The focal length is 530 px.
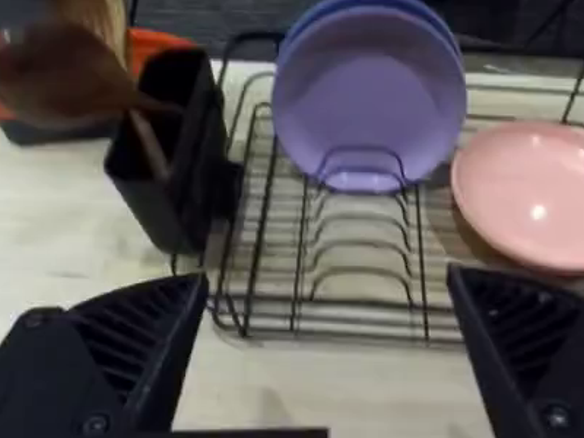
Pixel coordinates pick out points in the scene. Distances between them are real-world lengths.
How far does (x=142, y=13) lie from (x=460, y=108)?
2144mm

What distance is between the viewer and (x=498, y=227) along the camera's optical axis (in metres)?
0.474

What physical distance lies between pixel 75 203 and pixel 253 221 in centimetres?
17.7

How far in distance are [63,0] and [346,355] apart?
13.72 inches

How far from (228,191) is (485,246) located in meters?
0.246

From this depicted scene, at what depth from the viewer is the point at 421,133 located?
19.93 inches

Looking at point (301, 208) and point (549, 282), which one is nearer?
point (549, 282)

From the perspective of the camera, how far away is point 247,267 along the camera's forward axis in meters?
0.485

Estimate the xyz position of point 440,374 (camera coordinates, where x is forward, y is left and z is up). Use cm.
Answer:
(42.1, -11.9, -12.5)

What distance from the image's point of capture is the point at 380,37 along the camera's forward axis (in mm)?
456

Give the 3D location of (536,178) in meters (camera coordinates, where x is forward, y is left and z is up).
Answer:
(0.507, -0.237, 0.039)

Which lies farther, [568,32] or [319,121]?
[568,32]

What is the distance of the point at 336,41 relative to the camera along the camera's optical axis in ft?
1.513

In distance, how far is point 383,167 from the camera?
1.717ft

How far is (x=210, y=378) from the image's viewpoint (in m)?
0.426

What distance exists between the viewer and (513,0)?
230.1 centimetres

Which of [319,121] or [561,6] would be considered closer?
[319,121]

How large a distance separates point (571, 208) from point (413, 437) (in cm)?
26.1

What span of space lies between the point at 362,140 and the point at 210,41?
1834mm

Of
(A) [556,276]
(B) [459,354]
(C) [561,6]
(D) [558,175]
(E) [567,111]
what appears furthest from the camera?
(C) [561,6]

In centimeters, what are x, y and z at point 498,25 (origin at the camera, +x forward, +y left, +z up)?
(217.7, -85.4, 80.0)

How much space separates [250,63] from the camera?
2.185 feet

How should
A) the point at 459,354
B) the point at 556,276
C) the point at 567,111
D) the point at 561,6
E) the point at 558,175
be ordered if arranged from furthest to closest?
the point at 561,6 > the point at 567,111 > the point at 558,175 > the point at 556,276 > the point at 459,354
